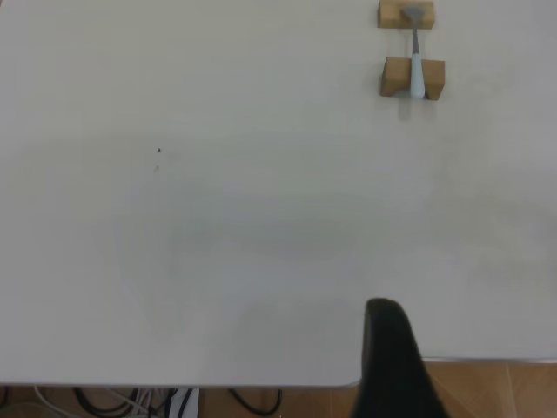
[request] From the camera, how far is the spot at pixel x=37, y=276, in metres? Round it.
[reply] It's roughly 0.49 metres from the lens.
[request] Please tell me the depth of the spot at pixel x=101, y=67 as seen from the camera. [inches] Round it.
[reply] 24 inches from the camera.
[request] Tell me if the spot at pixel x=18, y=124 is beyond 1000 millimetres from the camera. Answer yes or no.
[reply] No.
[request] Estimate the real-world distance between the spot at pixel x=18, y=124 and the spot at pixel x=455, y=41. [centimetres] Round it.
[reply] They're about 49 centimetres apart.
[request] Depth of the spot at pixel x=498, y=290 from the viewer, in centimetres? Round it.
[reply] That's 48 centimetres.
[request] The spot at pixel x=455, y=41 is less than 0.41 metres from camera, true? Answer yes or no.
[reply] No.
